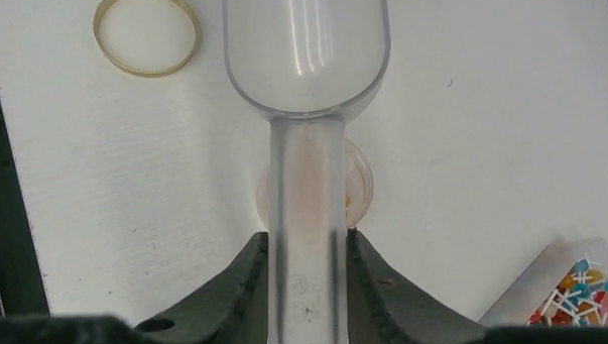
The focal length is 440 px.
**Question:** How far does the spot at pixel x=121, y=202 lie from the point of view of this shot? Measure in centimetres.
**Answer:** 34.9

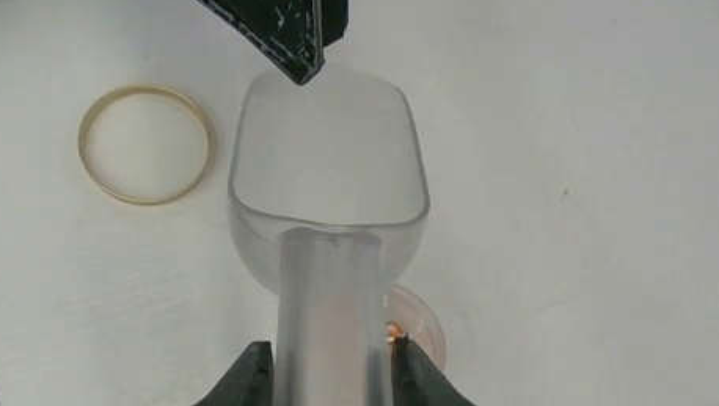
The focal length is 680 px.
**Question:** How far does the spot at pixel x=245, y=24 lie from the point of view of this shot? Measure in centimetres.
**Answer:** 25.3

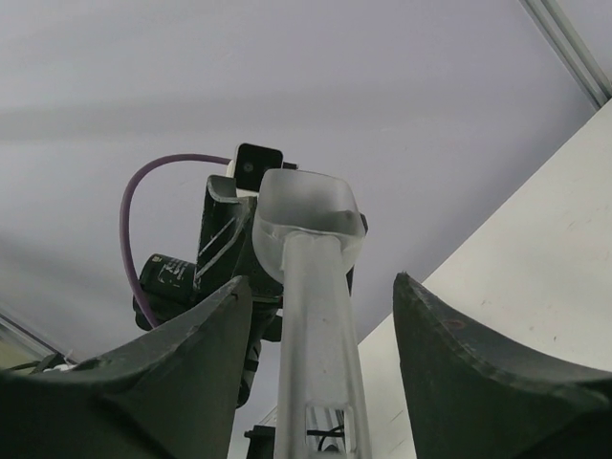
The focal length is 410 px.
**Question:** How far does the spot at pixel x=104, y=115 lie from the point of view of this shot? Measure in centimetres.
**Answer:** 67.1

